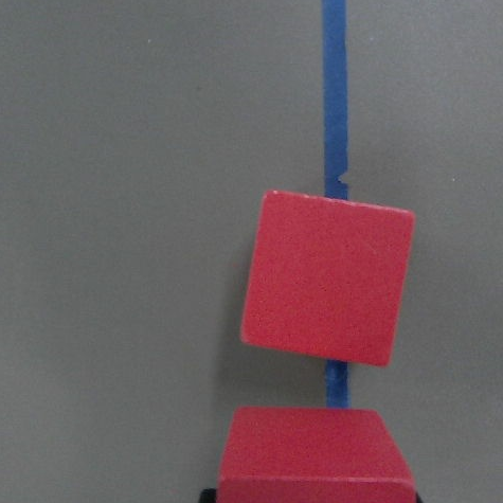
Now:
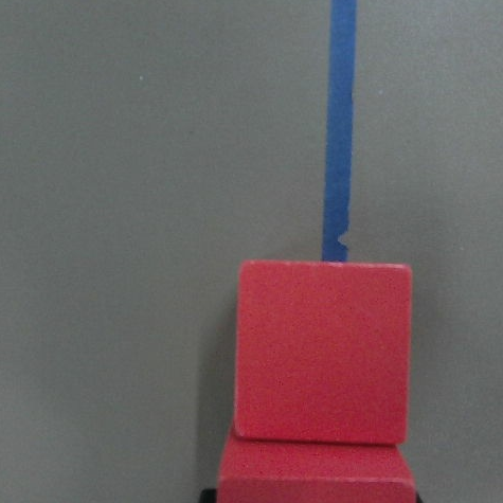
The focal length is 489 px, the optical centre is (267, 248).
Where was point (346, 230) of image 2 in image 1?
[346, 169]
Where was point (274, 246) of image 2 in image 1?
[281, 188]
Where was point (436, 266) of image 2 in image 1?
[430, 197]
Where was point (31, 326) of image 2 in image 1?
[65, 275]
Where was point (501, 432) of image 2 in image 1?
[496, 345]
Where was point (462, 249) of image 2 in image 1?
[453, 180]
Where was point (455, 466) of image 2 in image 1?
[456, 377]
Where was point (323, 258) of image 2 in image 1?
[326, 197]
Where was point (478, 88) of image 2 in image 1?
[462, 29]
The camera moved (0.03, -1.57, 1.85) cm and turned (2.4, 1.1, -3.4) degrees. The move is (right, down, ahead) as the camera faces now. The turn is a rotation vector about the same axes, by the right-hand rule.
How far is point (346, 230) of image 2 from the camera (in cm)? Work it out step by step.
Same point in image 1: (346, 169)
Lens distortion: small
With the camera's turn undone = (346, 169) rotated by (-2.4, -1.1, 3.4) degrees = (340, 195)
Shift in y = 195 - 230 = -35 px
Pixels from centre = 195 - 248 = -53 px
Depth = (focal length × move down - pixels from centre × move ahead) / shift = (489 × (-1.57) - (-53) × 1.85) / (-35) = (-767.73 - (-98.05)) / (-35) = -669.68 / (-35) = 19.1 cm
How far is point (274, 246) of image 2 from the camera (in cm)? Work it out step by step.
Same point in image 1: (281, 188)
Lens distortion: small
With the camera's turn undone = (281, 188) rotated by (-2.4, -1.1, 3.4) degrees = (274, 209)
Shift in y = 209 - 246 = -37 px
Pixels from centre = 209 - 248 = -39 px
Depth = (focal length × move down - pixels from centre × move ahead) / shift = (489 × (-1.57) - (-39) × 1.85) / (-37) = (-767.73 - (-72.15)) / (-37) = -695.58 / (-37) = 18.8 cm
